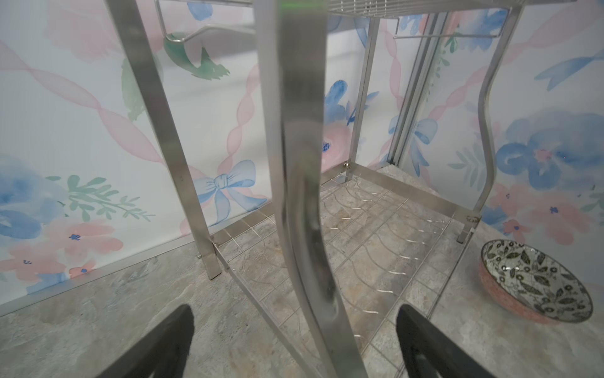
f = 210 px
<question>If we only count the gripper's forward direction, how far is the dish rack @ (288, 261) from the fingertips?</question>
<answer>Along the tool axis, the dish rack sits beyond the tool tip by 0.5cm.</answer>
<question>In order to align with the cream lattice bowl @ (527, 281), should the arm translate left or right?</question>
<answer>Relative to my fingers, the cream lattice bowl is on my right.</answer>
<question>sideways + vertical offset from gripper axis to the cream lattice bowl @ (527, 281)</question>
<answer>The alignment correction needed for the cream lattice bowl @ (527, 281) in gripper coordinates is 36.5cm right and 17.5cm down.</answer>
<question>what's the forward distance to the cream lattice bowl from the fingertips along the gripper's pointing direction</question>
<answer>Along where the gripper points, the separation between its tips and the cream lattice bowl is 17.3cm.</answer>
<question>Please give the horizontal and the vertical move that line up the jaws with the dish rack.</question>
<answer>The lateral and vertical move bringing the gripper in line with the dish rack is 0.3cm left and 2.5cm up.</answer>
